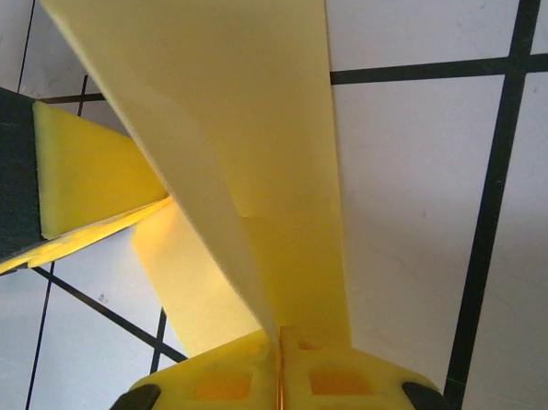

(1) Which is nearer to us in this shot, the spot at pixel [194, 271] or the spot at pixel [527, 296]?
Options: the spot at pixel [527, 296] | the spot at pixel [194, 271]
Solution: the spot at pixel [527, 296]
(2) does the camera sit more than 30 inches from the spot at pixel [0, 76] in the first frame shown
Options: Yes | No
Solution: No
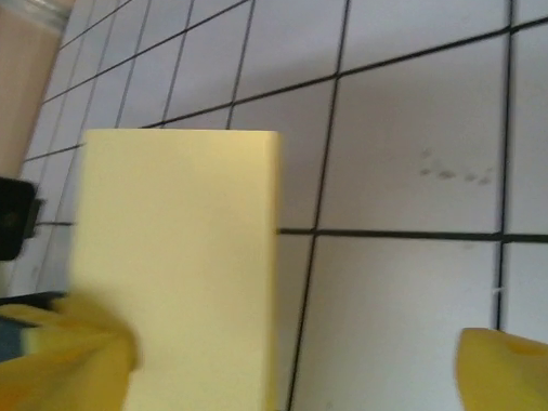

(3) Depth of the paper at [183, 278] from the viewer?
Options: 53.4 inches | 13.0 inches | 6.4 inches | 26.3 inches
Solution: 6.4 inches
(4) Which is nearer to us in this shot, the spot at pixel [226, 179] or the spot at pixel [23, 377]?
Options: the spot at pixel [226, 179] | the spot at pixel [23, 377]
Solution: the spot at pixel [23, 377]
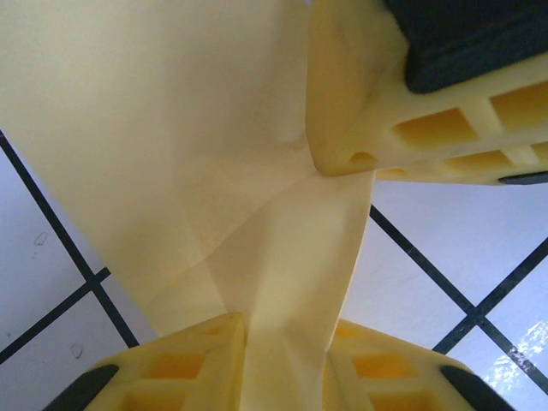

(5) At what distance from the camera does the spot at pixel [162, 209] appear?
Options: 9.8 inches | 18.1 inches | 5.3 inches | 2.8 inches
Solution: 5.3 inches
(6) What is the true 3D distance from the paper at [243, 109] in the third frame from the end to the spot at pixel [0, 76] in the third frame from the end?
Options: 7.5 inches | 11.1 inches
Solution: 11.1 inches
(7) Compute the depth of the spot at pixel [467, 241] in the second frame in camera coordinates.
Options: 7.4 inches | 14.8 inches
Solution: 7.4 inches
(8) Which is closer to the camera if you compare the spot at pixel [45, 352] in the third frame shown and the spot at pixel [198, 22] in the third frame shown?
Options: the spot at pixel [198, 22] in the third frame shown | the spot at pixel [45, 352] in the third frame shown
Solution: the spot at pixel [45, 352] in the third frame shown
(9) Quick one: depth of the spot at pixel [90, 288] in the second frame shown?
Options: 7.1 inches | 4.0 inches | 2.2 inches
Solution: 7.1 inches
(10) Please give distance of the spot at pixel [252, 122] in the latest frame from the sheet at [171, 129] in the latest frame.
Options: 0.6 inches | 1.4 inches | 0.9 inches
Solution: 1.4 inches
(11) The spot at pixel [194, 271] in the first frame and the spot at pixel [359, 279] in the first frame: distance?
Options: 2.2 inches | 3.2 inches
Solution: 2.2 inches
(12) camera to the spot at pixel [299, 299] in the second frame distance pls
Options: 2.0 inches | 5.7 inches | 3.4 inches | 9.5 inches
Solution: 9.5 inches
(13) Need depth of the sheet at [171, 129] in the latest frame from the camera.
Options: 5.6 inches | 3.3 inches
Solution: 5.6 inches
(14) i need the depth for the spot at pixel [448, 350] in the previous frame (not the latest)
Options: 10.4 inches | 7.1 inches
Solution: 7.1 inches
